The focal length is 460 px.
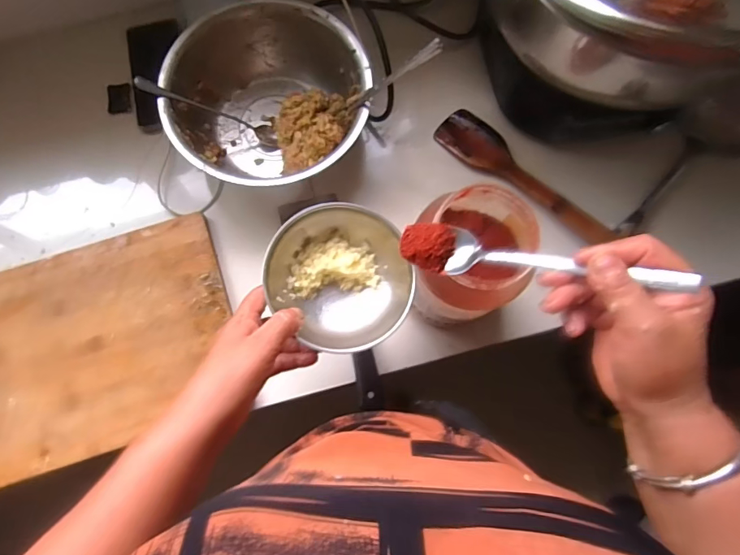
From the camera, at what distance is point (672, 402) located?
296 millimetres

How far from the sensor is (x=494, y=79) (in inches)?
25.08

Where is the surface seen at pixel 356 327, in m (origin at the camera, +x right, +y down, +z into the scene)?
(-0.016, 0.048, 0.443)

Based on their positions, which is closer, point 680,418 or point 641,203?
point 680,418

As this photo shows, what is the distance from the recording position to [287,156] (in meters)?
0.57

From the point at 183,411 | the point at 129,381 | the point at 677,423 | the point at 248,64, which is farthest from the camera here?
the point at 248,64

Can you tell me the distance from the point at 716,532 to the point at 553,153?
0.46m

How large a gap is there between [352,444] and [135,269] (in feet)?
1.28

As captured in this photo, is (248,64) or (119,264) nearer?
(119,264)

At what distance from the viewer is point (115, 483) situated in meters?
0.31

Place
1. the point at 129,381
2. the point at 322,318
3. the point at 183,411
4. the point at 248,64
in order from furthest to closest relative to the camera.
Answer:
the point at 248,64 → the point at 129,381 → the point at 322,318 → the point at 183,411

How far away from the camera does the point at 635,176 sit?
2.051ft

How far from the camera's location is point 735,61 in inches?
18.58

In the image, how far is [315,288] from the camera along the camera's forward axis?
0.44 meters

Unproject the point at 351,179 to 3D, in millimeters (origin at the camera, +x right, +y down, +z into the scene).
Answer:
(-29, -135, 630)

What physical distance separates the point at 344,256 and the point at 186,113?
12.22 inches

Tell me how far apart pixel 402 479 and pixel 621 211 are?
1.656 ft

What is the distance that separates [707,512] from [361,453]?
0.700 ft

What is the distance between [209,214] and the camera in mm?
586

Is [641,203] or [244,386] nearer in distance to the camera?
[244,386]

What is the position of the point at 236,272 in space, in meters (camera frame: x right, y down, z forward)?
(-0.173, -0.006, 0.578)

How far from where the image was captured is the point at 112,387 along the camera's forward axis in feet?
1.72

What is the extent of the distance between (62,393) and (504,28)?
2.187ft
